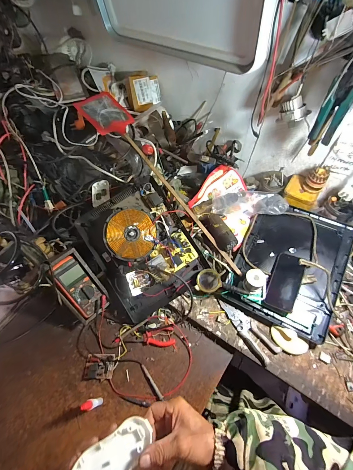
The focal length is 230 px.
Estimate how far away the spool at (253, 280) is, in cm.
65.4
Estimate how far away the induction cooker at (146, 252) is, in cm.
68.8
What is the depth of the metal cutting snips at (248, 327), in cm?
63.8
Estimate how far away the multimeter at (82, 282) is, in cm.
66.2
